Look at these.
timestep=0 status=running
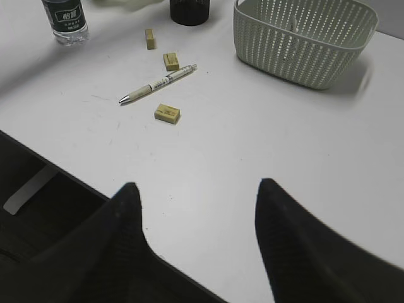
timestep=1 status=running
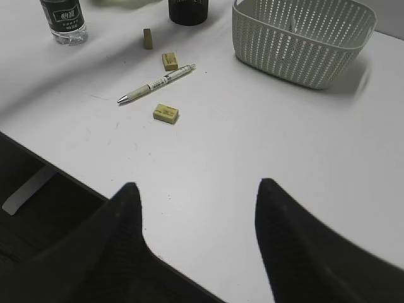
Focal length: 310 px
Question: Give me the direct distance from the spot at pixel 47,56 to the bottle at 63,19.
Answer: About 69 mm

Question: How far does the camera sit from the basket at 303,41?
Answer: About 436 mm

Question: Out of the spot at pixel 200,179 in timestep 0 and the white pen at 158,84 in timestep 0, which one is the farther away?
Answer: The white pen at 158,84 in timestep 0

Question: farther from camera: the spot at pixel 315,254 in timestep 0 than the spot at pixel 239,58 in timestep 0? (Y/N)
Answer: N

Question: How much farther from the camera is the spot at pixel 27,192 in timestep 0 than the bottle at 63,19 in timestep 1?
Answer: 604 mm

